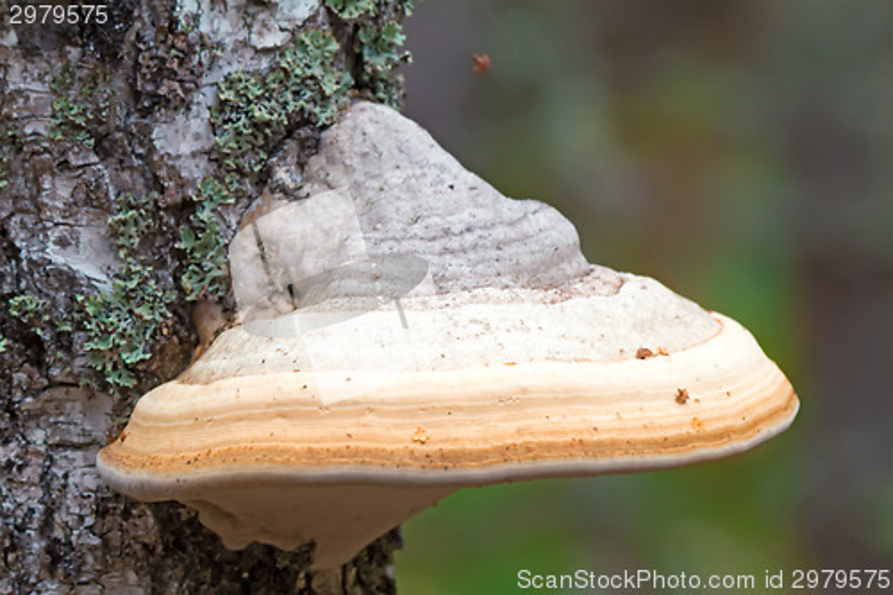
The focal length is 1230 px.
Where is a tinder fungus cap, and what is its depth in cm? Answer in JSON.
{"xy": [431, 360], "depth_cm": 29.2}
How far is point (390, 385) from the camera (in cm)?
28.6
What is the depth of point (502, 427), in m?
0.28
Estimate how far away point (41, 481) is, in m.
0.35
